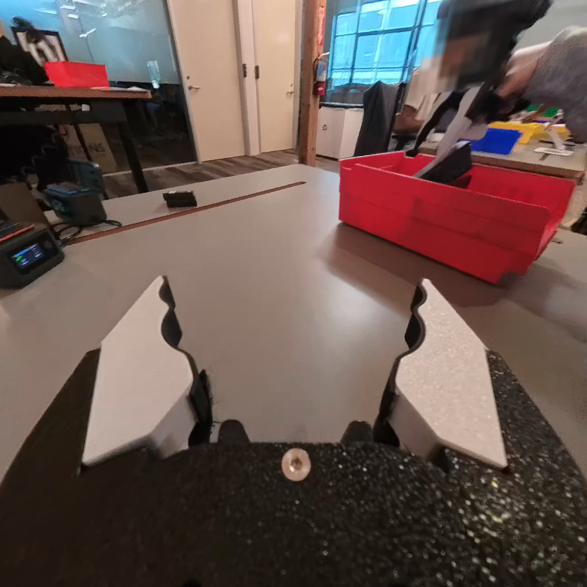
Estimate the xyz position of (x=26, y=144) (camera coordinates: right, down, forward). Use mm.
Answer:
(-1287, -717, 1188)

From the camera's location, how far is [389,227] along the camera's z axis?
15.43 inches

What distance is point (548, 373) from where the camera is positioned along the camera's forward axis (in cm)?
22.2

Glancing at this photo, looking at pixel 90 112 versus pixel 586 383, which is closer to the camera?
pixel 586 383

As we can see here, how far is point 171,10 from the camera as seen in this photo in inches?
110.00

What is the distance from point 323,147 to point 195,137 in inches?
83.69

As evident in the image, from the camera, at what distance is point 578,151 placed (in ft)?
5.118

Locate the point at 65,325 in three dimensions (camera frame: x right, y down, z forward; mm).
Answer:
(-228, 32, 247)

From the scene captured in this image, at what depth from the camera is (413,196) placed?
338 millimetres

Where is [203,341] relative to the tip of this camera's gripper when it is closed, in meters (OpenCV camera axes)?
(-0.087, 0.061, 0.086)

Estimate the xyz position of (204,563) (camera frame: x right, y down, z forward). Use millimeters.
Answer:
(-14, 42, 38)

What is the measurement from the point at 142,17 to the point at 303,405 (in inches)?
171.68

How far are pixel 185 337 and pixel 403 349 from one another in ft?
0.697

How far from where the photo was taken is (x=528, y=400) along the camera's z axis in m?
0.066

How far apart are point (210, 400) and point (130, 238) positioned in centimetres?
32.7

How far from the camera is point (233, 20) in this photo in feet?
10.877

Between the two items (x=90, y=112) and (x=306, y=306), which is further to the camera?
(x=90, y=112)

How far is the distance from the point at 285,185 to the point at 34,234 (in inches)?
19.71

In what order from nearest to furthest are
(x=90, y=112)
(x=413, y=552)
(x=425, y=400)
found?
1. (x=413, y=552)
2. (x=425, y=400)
3. (x=90, y=112)

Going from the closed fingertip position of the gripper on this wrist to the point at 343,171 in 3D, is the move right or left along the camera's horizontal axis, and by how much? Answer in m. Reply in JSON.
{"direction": "right", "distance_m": 0.081}

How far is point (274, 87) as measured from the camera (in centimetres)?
413.5

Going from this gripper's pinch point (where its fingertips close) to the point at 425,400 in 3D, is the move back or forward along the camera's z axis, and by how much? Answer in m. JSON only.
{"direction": "back", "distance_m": 0.086}

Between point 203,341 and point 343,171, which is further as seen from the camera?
point 343,171

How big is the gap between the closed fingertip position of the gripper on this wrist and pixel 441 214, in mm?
273

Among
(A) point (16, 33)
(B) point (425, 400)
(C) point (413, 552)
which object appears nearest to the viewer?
(C) point (413, 552)

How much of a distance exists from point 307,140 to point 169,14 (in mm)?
2023

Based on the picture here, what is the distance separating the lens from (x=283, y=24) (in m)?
3.779
